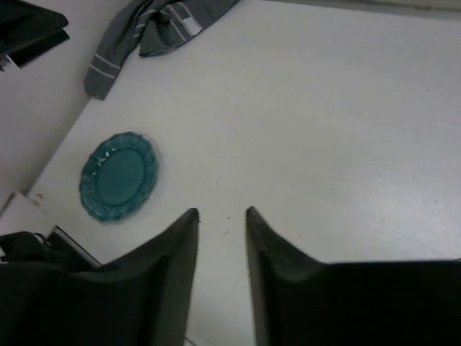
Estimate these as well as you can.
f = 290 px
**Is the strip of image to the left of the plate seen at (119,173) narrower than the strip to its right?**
yes

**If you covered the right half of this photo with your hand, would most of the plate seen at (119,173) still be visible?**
yes

